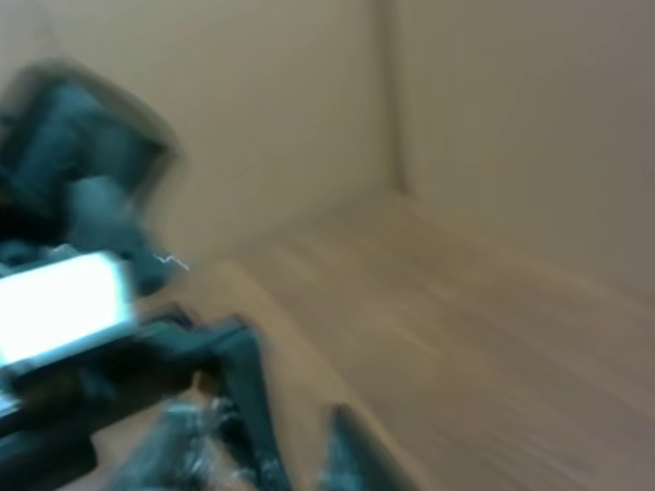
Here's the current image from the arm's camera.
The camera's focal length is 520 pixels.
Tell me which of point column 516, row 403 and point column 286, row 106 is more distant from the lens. point column 286, row 106
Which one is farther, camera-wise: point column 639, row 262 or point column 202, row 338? point column 639, row 262
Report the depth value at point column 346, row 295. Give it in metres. roughly 0.795 m
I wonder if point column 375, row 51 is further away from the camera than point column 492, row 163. yep
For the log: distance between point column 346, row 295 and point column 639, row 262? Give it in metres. roughly 0.379 m
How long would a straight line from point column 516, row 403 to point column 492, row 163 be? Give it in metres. roughly 0.407 m
